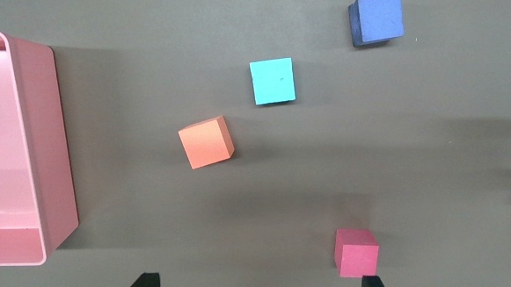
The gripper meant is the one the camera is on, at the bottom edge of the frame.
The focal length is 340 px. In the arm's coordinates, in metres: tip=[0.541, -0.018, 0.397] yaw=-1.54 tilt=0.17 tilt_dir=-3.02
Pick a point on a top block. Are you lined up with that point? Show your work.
Top block: pixel (375, 16)
Where the gripper would land: (273, 129)
Gap right in the picture ≈ 0.145 m
Gap up in the picture ≈ 0.164 m
Picture right, in the arm's axes = (cos(yaw), sin(yaw)) = (cos(-1.54), sin(-1.54)) = (0.031, -1.000)
Picture up, in the arm's axes = (-sin(yaw), cos(yaw)) = (1.000, 0.031)
Move = gap right · picture right + gap up · picture up = 0.145 · (0.031, -1.000) + 0.164 · (1.000, 0.031) = (0.168, -0.140) m
Goal = tip + move = (0.541, -0.018) + (0.168, -0.140) = (0.709, -0.158) m
Distance to move = √(0.168² + (-0.140)²) = 0.219 m
Lined up (within 0.02 m)? 0.219 ≥ 0.02, so no
